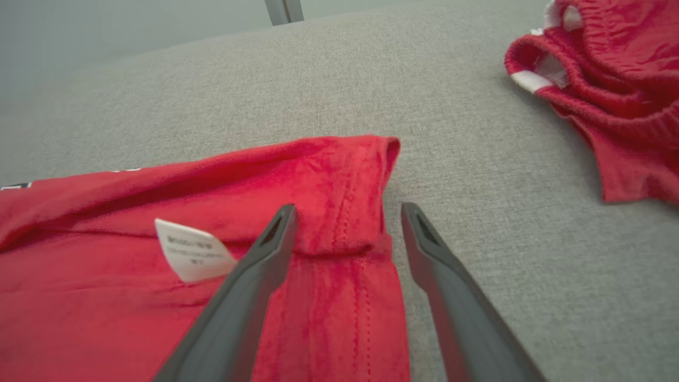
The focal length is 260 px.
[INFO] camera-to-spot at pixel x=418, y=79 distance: 19.4 cm.
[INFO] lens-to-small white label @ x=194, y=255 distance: 9.6 cm.
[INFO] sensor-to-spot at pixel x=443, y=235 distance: 12.2 cm.
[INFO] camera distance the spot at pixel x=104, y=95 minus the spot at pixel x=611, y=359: 16.7 cm.
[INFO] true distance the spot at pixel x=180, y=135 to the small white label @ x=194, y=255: 13.0 cm.
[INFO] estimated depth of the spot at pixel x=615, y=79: 12.3 cm.
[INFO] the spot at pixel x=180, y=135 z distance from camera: 19.0 cm.
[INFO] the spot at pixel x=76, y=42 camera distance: 60.4 cm.
